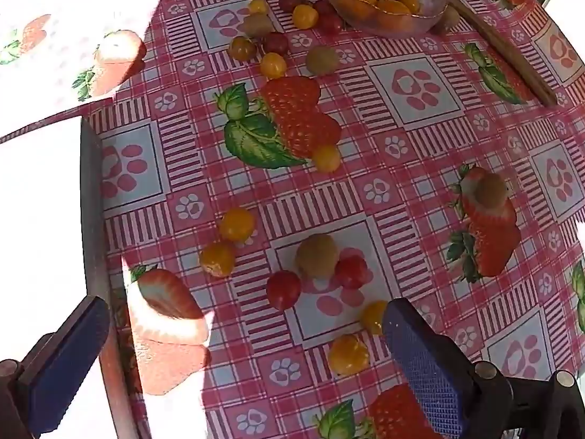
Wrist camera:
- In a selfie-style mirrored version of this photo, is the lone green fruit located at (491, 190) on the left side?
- Yes
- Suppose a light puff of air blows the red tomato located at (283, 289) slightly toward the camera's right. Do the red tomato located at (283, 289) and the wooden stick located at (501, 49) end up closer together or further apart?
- Closer together
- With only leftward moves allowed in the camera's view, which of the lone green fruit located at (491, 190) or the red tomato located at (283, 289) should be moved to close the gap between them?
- The lone green fruit
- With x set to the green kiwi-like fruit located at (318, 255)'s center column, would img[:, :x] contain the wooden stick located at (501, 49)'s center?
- No
